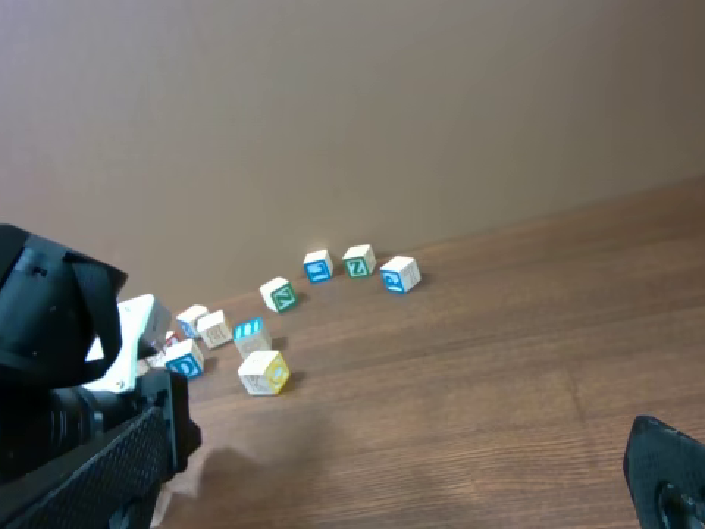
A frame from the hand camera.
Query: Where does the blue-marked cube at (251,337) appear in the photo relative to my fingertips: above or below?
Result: Above
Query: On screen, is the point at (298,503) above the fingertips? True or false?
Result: False
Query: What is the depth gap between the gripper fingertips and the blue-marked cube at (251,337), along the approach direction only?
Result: Around 34.4 centimeters
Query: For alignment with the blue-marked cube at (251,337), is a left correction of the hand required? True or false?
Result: True
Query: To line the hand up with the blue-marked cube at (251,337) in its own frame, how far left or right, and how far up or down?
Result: Left 15.2 centimeters and down 20.3 centimeters
